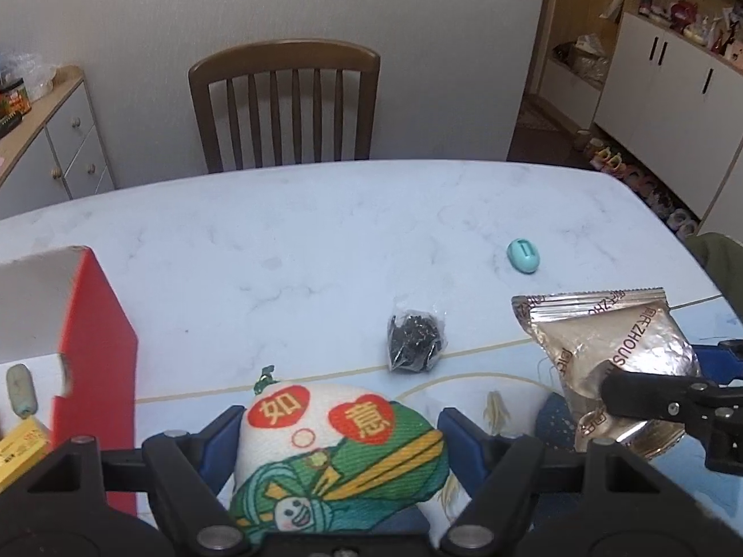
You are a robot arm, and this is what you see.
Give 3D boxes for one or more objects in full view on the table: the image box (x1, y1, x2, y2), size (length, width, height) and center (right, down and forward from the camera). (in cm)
- clear bag of black items: [388, 311, 447, 372], [5.0, 4.3, 2.6], [3.5, 5.2, 33.0] cm

